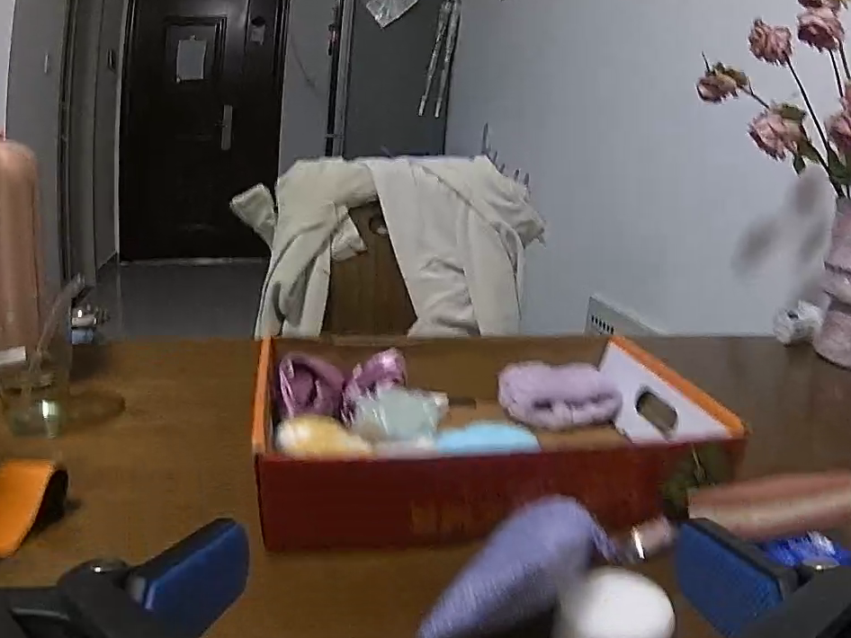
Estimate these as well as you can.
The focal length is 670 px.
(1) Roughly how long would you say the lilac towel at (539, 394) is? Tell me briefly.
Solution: Roughly 11 cm at its longest.
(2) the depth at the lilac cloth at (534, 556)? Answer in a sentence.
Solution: The depth is 30 cm.
